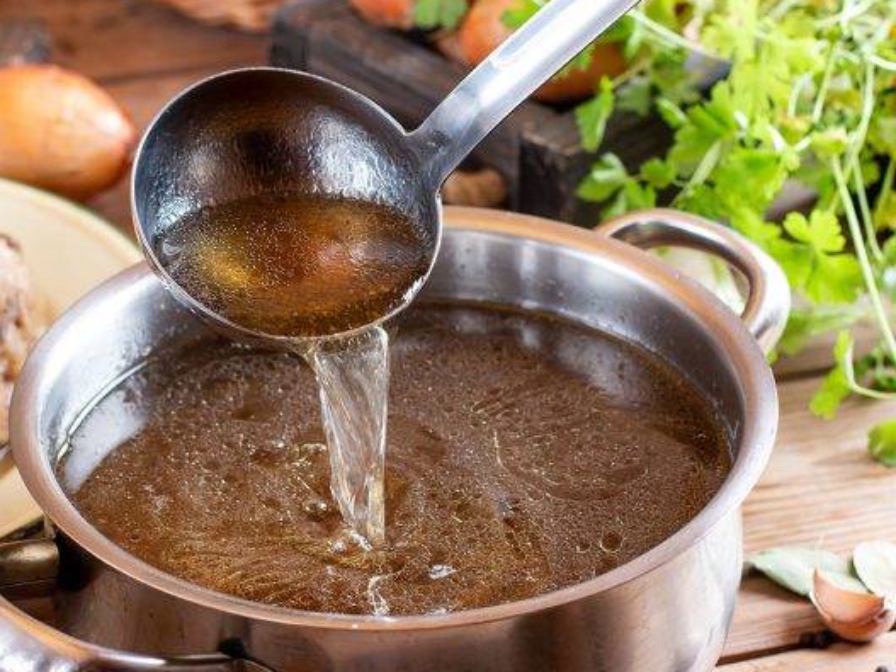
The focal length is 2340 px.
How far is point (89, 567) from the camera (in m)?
0.551
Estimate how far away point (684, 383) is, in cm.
63.9
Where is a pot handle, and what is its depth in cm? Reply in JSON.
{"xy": [87, 662], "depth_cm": 52.7}
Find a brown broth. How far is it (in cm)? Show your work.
Location: (458, 465)
Endpoints: (65, 485), (728, 455)
Apparent size = √((728 - 65)² + (485 - 455)²) = 664 px
True size ≈ 17.6 cm
Distance = focal length · true size / apparent size = 2340 · 17.6 / 664 = 62.0 cm
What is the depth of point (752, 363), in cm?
60.4
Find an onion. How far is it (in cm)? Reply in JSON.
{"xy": [21, 128], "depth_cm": 87.7}
